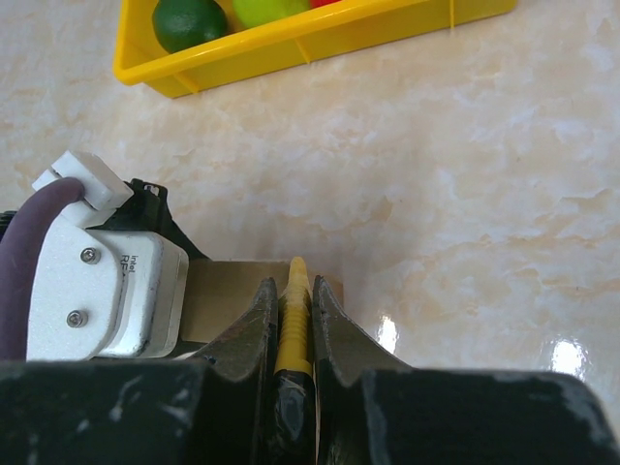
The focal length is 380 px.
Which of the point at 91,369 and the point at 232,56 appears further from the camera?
the point at 232,56

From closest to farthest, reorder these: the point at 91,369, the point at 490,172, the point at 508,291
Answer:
the point at 91,369 < the point at 508,291 < the point at 490,172

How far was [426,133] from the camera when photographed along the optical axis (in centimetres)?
30.4

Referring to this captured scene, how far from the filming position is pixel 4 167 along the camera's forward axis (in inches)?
19.83

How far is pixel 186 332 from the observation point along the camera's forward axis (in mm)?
236

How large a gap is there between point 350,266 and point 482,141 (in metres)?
0.139

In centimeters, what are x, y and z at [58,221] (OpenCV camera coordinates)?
(-8.3, -0.5, 12.4)

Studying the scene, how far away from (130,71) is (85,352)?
323 millimetres

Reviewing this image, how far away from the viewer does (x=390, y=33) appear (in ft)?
1.039

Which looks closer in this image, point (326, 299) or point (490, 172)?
point (326, 299)

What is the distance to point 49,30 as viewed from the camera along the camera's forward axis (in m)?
0.533

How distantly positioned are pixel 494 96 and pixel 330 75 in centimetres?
14.2

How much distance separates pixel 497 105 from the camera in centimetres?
28.8

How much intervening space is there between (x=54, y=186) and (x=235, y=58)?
0.941ft

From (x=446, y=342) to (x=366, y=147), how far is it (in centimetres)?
16.6

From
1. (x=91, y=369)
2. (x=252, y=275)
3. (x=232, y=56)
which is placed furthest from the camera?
(x=232, y=56)

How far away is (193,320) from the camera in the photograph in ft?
0.772

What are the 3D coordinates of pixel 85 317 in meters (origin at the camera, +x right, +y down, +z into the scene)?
(-0.069, 0.025, 0.116)

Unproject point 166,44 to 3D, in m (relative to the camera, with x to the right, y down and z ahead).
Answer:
(-0.140, -0.186, 0.366)

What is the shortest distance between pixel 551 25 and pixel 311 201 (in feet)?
0.749

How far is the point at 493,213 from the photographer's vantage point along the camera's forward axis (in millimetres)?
273

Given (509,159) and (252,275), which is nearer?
(252,275)

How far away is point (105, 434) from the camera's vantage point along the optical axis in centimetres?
3.5
